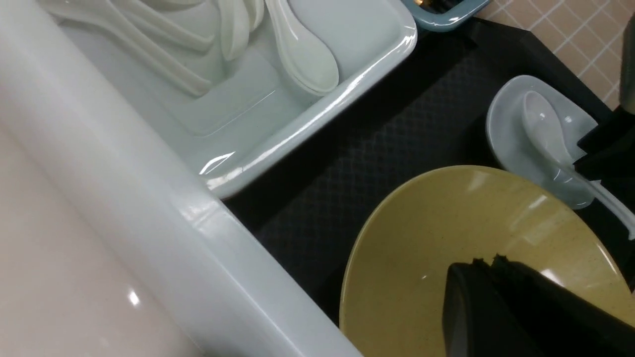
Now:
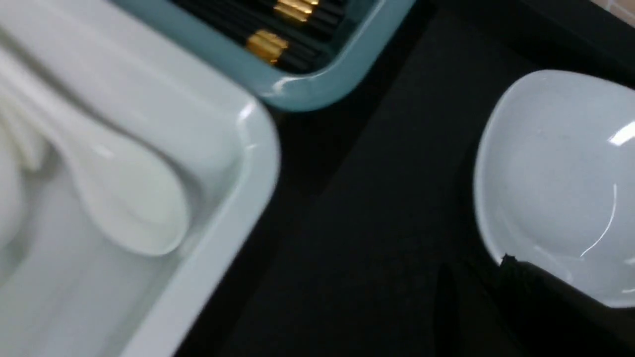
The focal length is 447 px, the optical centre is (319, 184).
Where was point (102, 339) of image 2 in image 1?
[262, 133]
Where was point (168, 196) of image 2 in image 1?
[325, 68]
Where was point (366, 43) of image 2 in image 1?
[461, 14]
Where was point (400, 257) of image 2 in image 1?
[436, 160]
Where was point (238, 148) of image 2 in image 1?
[395, 30]
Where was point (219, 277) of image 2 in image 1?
[383, 69]
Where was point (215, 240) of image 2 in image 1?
[383, 55]
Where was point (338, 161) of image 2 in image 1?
[410, 99]
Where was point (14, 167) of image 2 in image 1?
[245, 26]
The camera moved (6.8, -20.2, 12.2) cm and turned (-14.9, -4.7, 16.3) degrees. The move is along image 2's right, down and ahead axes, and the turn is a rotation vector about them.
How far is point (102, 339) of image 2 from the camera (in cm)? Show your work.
Match in image 1: (262, 133)
Lens distortion: small
Corrected for the turn = (262, 133) rotated by (14.9, 4.7, -16.3) degrees = (267, 26)
Parallax in y = 26 - 339 = -313 px
Pixels from centre = 26 - 184 = -158 px
Depth = (focal length × move down - pixels from centre × move ahead) / parallax = (447 × (-20.2) - (-158) × 12.2) / (-313) = (-9029.4 - (-1927.6)) / (-313) = -7101.8 / (-313) = 22.7 cm
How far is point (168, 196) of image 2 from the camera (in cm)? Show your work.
Match in image 1: (325, 68)
Lens distortion: small
Corrected for the turn = (325, 68) rotated by (14.9, 4.7, -16.3) degrees = (310, -69)
Parallax in y = -69 - 196 = -265 px
Pixels from centre = -69 - 184 = -253 px
Depth = (focal length × move down - pixels from centre × move ahead) / parallax = (447 × (-20.2) - (-253) × 12.2) / (-265) = (-9029.4 - (-3086.6)) / (-265) = -5942.8 / (-265) = 22.4 cm
